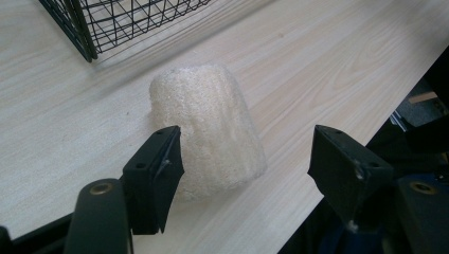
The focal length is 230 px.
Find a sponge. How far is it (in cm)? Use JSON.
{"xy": [212, 129], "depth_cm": 12.7}
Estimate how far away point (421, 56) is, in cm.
32.7
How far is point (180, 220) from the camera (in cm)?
16.7
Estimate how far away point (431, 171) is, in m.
0.32
